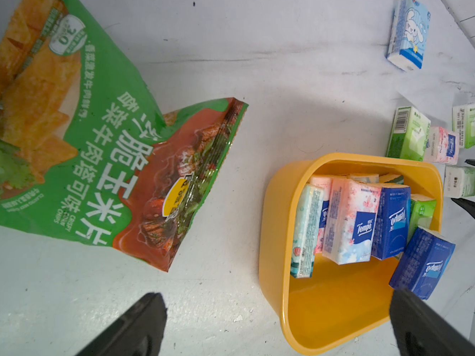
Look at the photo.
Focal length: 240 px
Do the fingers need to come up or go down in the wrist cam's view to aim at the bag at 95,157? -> up
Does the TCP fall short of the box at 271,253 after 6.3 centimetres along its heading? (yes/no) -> Yes.
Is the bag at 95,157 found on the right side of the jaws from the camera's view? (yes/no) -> No.
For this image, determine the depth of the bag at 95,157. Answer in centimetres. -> 12.2
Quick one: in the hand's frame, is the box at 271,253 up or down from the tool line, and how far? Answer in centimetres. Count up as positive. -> -6.9
